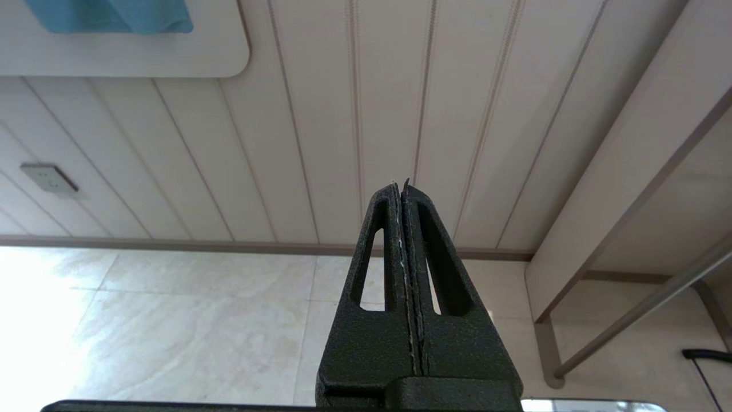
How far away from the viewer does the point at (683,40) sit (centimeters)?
Close to 46.9 cm.
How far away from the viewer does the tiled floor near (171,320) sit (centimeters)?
Close to 100.7 cm.
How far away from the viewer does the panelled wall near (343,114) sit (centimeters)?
Close to 68.2 cm.
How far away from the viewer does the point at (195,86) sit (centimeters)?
Close to 63.2 cm.
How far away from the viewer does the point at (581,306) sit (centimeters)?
Close to 97.6 cm.
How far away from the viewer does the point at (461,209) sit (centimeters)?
Close to 90.7 cm.
